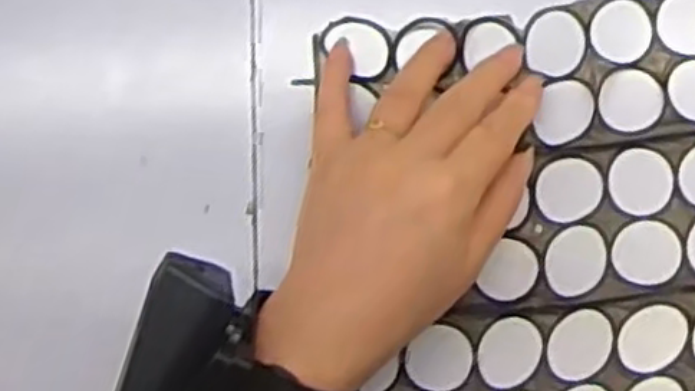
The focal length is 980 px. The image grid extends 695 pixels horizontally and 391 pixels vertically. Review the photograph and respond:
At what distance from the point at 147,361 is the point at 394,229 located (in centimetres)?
10.9

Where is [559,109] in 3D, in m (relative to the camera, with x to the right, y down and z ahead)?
(0.098, -0.039, 0.446)

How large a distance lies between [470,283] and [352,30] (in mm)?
133

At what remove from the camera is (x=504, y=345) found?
1.455 ft

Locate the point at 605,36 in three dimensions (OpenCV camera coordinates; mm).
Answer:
(121, -74, 449)

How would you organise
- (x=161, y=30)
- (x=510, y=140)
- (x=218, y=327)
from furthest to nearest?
(x=161, y=30) → (x=510, y=140) → (x=218, y=327)

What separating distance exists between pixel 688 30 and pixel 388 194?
0.540 feet

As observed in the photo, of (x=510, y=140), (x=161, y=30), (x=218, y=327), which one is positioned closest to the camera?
(x=218, y=327)

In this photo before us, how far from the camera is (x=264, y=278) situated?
1.517 feet

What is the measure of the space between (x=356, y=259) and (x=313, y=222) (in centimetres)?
3.3

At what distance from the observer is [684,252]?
435 millimetres

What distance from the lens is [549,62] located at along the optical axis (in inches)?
17.73

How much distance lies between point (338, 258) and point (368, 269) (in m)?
0.01

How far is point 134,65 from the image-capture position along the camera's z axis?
0.48m

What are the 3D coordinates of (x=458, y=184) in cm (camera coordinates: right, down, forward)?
(4.6, -0.4, 40.1)

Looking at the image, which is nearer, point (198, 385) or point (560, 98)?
point (198, 385)

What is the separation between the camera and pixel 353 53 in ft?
1.52

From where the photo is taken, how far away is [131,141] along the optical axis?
0.48 metres

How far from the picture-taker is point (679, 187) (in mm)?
438

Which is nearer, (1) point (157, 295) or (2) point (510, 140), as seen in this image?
(1) point (157, 295)

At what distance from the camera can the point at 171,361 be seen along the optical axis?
0.38 m
